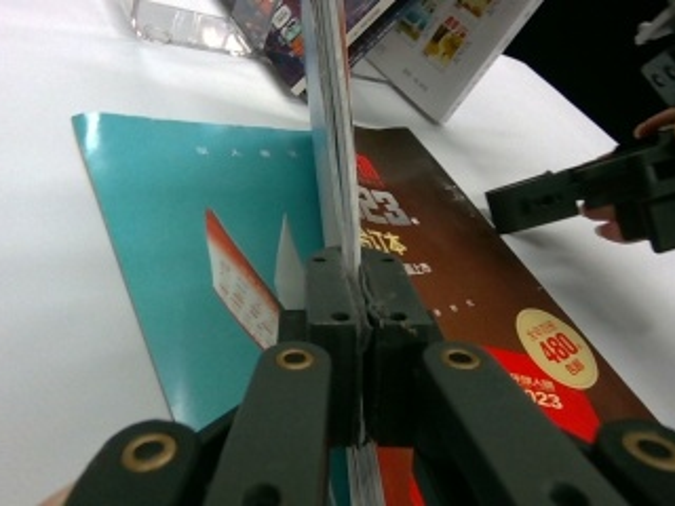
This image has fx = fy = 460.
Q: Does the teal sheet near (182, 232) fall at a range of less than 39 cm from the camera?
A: yep
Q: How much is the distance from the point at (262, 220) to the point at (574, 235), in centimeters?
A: About 25.3 cm, straight-line.
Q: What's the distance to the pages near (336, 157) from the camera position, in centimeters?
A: Around 10.1 cm.
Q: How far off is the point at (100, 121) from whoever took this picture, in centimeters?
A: I'd estimate 18.8 cm.
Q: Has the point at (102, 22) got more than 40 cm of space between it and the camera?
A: nope
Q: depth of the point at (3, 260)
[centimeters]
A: That's 12.9 cm.
